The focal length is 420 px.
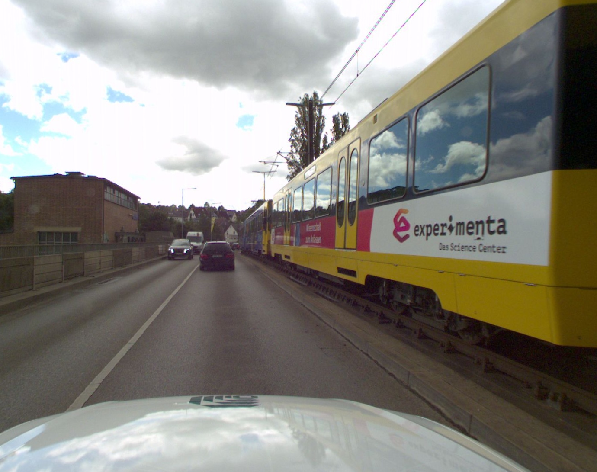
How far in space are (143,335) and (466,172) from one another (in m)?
5.09

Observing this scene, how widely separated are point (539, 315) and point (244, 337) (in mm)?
4082

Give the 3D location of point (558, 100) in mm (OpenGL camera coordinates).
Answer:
(2057, 1096, -3924)

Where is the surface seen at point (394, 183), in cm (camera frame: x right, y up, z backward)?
(127, 73, -629)

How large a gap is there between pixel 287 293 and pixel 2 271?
7.29 meters

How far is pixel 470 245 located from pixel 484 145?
3.11 feet

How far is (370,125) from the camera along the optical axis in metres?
7.38

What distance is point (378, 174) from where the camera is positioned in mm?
12675

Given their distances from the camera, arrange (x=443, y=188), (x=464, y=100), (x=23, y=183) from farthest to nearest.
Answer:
(x=23, y=183), (x=443, y=188), (x=464, y=100)

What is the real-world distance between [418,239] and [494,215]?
4.65ft

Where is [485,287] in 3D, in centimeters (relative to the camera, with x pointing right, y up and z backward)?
(166, -47, -431)

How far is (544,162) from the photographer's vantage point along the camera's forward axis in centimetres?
395

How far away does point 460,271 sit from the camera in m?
4.69

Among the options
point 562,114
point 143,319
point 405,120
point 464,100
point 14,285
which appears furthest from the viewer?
point 14,285

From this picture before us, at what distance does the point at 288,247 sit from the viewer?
15.2 m

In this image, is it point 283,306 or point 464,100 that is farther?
point 283,306

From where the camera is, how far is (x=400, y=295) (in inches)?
251

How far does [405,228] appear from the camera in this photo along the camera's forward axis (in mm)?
5954

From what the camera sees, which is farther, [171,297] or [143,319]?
[171,297]

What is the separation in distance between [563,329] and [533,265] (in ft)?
1.82

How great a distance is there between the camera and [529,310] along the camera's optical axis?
3975 millimetres

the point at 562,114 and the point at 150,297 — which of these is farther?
the point at 150,297

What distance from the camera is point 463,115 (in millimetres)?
4710
